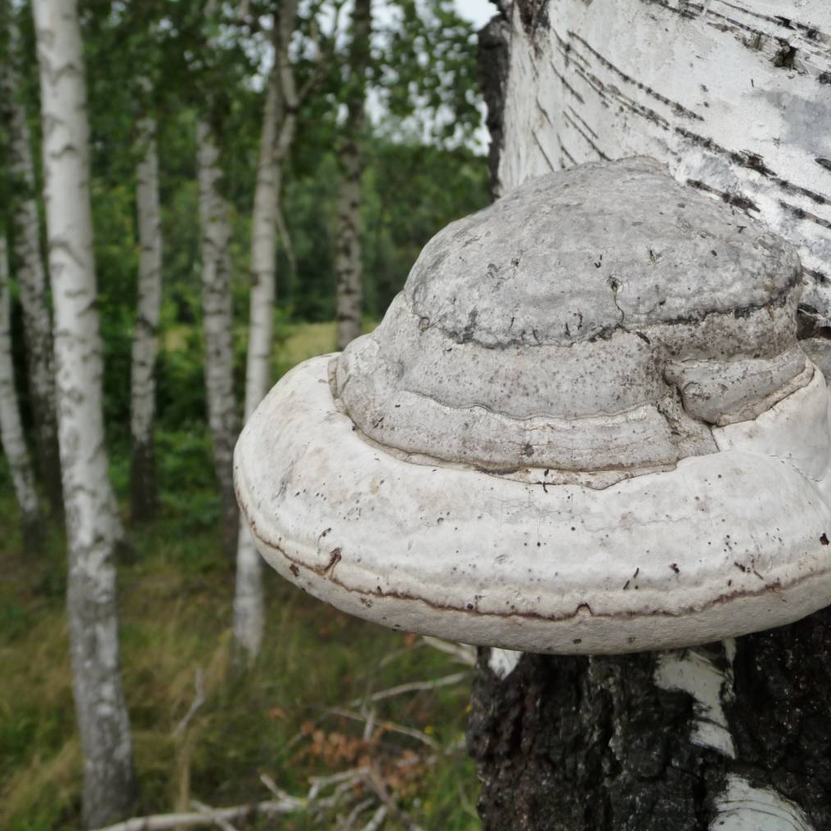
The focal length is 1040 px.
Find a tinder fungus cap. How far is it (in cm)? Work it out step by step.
Location: (565, 432)
Edges: (240, 488), (829, 389)
Size in the image = √((829 - 240)² + (488 - 389)²) = 597 px
Actual size ≈ 18.0 cm
Depth = focal length × actual size / size in the image = 1040 × 18.0 / 597 = 31.4 cm
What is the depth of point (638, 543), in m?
0.300
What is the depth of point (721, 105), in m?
0.336
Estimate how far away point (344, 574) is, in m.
0.308
